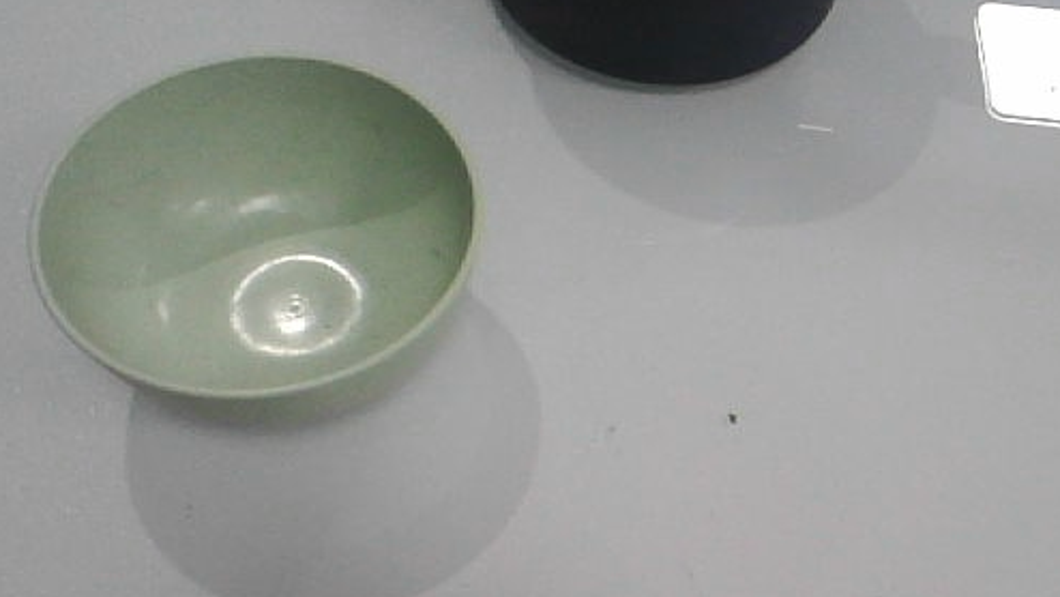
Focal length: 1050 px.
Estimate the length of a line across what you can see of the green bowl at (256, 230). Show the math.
Real size: about 13.3 cm
Opposite edges: (35, 228), (473, 228)
Size in pixels = 473 - 35 = 438 px
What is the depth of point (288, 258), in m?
0.394
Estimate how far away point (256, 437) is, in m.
0.357
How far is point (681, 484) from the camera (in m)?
0.359
